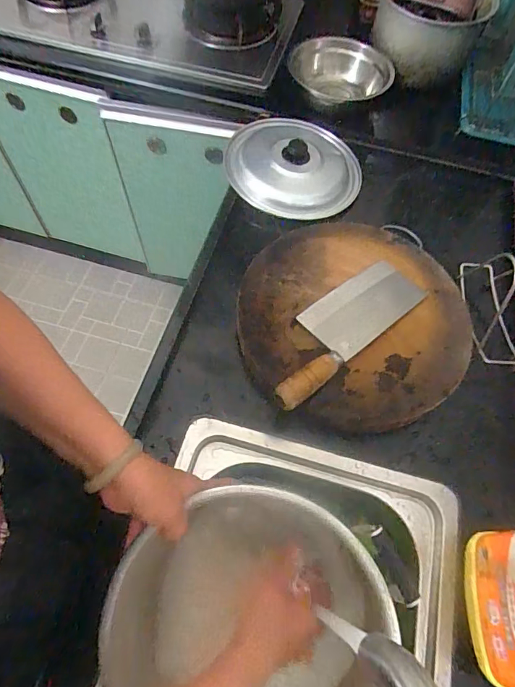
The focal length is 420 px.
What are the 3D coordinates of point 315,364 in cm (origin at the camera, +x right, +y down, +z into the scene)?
(7.5, 2.7, 55.2)

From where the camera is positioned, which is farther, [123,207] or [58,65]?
[123,207]

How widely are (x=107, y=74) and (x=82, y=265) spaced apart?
85.3 cm

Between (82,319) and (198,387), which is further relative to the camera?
(82,319)

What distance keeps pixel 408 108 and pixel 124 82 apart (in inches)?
24.40

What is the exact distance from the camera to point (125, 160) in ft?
3.727

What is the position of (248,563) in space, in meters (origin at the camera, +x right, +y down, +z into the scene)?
(-0.011, 0.261, 0.501)

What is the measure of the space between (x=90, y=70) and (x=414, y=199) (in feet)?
2.566

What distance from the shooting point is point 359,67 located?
91.6 cm

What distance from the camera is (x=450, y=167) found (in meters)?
0.912

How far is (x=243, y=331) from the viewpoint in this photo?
62.7cm

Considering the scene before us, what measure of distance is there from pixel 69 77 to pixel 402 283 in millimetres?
884

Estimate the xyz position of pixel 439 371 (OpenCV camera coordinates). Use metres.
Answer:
(0.253, 0.039, 0.588)

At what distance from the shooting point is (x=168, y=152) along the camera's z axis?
105.2 centimetres

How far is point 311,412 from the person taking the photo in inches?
22.53

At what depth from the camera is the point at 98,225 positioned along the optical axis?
1.448 m

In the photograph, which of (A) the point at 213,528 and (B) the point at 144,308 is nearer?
(A) the point at 213,528

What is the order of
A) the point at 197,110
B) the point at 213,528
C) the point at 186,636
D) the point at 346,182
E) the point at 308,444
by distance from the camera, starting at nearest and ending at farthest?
the point at 186,636 → the point at 213,528 → the point at 308,444 → the point at 346,182 → the point at 197,110

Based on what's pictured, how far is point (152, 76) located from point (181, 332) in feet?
2.149

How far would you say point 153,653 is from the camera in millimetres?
454

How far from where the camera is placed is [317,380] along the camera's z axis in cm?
54.1

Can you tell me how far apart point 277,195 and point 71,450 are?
577mm

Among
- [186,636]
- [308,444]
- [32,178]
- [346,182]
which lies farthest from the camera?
[32,178]
